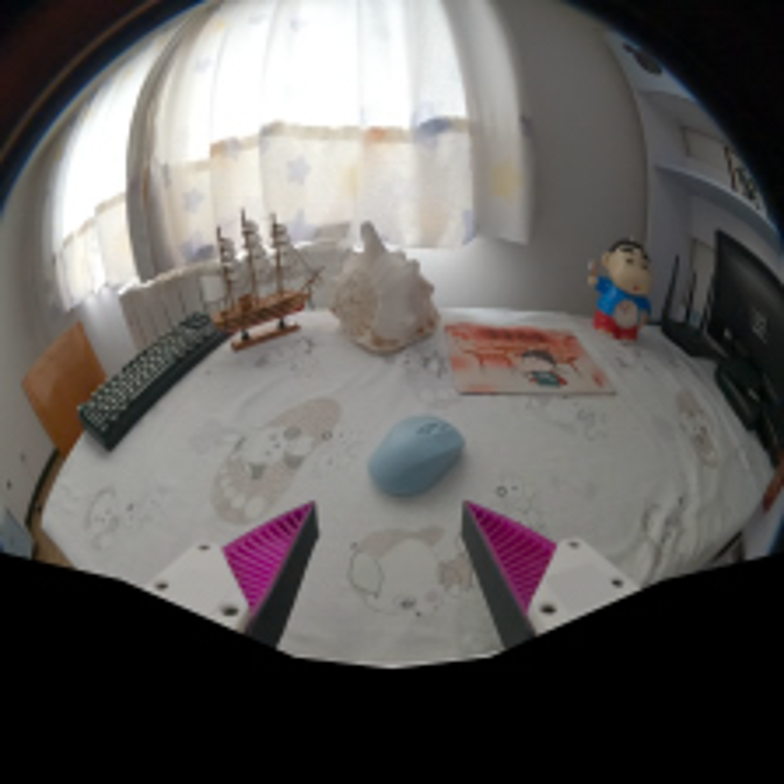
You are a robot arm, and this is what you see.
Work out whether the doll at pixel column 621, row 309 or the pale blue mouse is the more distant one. the doll
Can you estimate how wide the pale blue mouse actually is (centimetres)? approximately 8.6 centimetres
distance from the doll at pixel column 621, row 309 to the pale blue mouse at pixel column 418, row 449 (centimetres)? approximately 53.3 centimetres
